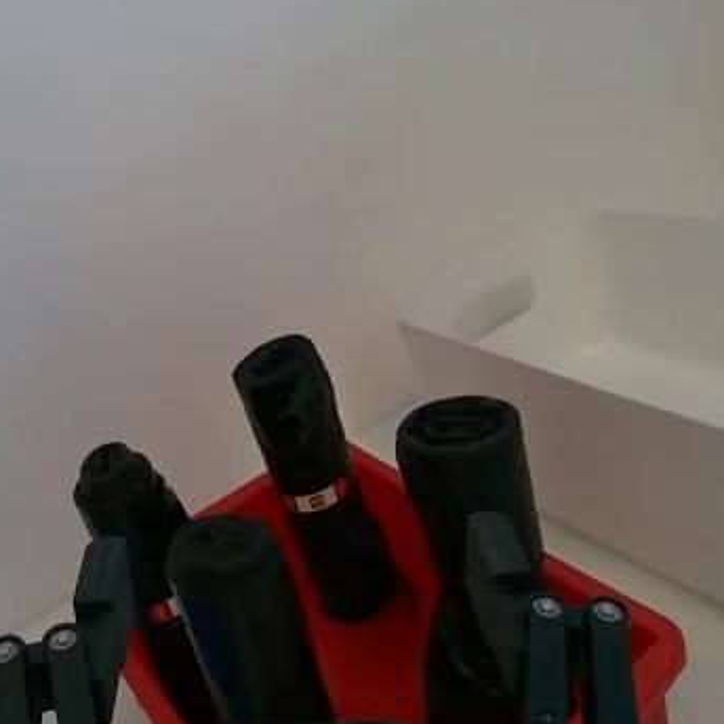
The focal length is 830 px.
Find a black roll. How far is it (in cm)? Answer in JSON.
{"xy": [283, 381], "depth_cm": 39.2}
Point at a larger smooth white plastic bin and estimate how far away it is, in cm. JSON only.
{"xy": [720, 381], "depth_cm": 55.0}
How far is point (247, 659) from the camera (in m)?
0.277
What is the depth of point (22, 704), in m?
0.146
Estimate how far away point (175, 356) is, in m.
0.549
